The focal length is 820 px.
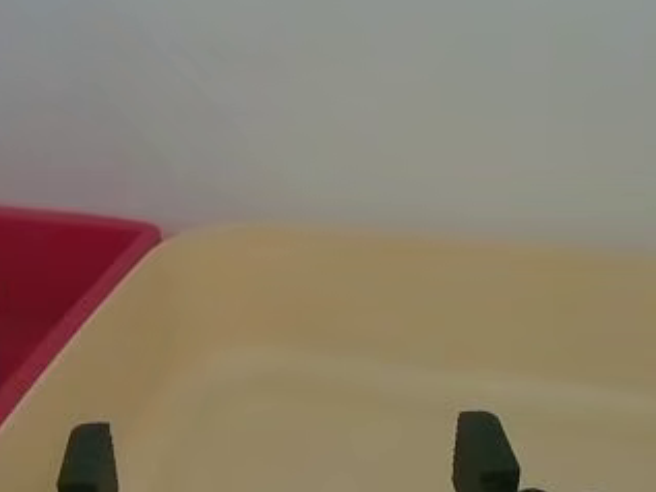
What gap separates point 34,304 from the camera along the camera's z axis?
435 millimetres

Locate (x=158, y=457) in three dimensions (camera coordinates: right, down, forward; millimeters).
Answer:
(-76, 95, 357)

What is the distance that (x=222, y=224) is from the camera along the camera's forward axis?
402 millimetres

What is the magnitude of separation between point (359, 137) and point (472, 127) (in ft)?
0.174

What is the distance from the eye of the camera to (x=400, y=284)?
1.311 feet

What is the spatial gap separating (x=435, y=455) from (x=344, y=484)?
0.045 m

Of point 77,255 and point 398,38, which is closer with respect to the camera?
point 398,38

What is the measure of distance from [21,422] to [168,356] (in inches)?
5.35

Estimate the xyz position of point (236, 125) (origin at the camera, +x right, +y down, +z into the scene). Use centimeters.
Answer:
(-4.6, -6.0, 40.6)

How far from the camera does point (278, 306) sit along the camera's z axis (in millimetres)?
413

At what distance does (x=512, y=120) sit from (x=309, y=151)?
9.6 centimetres

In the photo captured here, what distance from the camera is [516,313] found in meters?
0.396

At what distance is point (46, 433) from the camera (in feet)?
0.903

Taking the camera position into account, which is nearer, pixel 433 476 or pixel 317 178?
pixel 433 476

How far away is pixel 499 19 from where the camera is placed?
35.8 cm

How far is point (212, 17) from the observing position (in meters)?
0.386

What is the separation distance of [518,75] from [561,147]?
3.8cm

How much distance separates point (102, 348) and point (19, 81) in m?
0.176

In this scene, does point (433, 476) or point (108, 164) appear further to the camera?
point (108, 164)

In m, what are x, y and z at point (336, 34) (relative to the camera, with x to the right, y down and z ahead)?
(0.003, -0.097, 0.377)

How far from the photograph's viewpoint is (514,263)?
38.9 centimetres
